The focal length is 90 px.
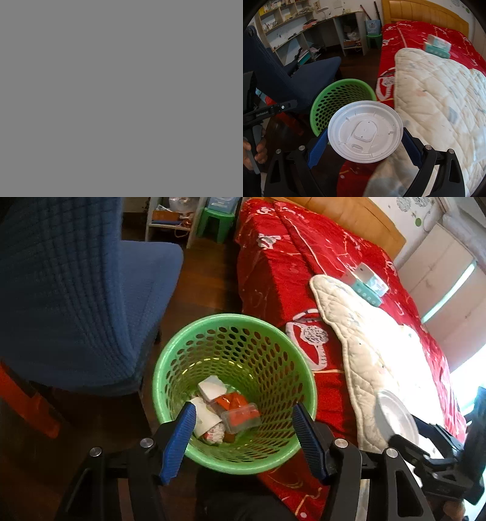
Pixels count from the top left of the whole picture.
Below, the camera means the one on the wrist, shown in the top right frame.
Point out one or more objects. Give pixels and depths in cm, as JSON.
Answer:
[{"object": "white plastic cup lid", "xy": [365, 131], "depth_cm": 11.3}, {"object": "white quilt", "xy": [440, 98], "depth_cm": 16.8}, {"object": "basket", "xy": [340, 86], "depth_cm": 40.1}]

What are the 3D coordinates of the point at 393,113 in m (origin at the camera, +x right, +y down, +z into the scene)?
(0.038, 0.013, 0.119)

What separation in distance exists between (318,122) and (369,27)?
1579 mm

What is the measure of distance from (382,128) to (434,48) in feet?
1.649

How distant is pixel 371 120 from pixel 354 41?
151.8 cm

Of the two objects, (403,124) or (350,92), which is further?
(350,92)

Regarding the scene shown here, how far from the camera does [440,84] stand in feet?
0.632

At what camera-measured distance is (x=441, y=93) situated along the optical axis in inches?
6.88

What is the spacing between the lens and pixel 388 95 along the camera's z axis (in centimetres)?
29.7

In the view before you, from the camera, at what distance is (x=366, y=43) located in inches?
53.11

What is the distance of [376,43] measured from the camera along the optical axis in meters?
1.358

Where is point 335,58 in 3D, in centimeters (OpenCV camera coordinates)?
(-20.4, -31.5, 57.8)

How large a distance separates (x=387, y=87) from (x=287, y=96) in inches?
16.01

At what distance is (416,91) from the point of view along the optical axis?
0.651ft

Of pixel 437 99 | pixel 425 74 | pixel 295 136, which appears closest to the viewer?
pixel 437 99

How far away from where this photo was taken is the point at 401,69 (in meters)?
0.290

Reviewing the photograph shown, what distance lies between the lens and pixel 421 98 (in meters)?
0.182

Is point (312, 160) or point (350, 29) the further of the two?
point (350, 29)
